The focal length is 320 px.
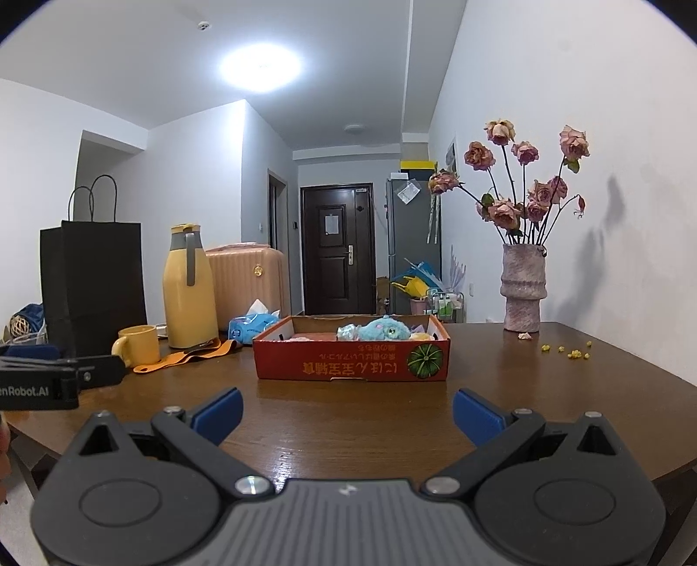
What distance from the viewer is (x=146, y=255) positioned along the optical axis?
314.2 cm

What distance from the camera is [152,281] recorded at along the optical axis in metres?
3.186

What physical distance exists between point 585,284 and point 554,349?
0.304 metres

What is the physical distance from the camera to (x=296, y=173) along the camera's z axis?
4986 millimetres

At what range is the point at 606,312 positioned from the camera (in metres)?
0.660

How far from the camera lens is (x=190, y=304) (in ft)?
2.406

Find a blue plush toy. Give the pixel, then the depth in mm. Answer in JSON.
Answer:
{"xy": [384, 330], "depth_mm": 550}

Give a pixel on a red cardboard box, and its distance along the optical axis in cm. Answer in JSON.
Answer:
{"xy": [349, 364], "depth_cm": 52.6}

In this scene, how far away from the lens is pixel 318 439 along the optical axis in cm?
35.5

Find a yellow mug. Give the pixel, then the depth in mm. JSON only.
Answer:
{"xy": [137, 346], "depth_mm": 587}

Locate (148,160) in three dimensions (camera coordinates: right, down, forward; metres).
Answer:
(-2.381, -1.825, 2.967)

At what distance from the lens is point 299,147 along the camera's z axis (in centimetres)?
456.1

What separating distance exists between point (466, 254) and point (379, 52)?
1.909 m

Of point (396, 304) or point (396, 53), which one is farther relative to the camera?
point (396, 304)

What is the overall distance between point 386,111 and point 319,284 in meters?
2.921

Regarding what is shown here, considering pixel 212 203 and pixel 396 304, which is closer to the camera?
pixel 212 203

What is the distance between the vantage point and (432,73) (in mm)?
2169

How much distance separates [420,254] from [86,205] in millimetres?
4390

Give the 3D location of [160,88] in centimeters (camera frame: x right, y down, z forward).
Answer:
(-182.8, -218.1, 214.2)

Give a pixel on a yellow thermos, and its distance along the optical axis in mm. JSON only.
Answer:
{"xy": [188, 290], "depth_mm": 725}
